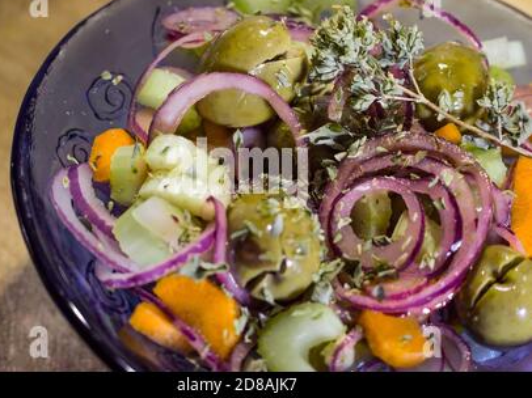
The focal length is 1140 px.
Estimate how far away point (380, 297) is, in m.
0.257
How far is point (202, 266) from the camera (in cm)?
24.7
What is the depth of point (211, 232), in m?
0.254
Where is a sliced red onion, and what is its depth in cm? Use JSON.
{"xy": [457, 189], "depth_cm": 26.7}
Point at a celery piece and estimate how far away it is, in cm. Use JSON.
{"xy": [298, 337], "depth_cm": 25.0}
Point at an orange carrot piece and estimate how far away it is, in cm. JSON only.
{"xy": [202, 309], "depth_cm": 25.2}
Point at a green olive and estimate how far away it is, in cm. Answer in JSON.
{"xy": [256, 60], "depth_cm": 28.0}
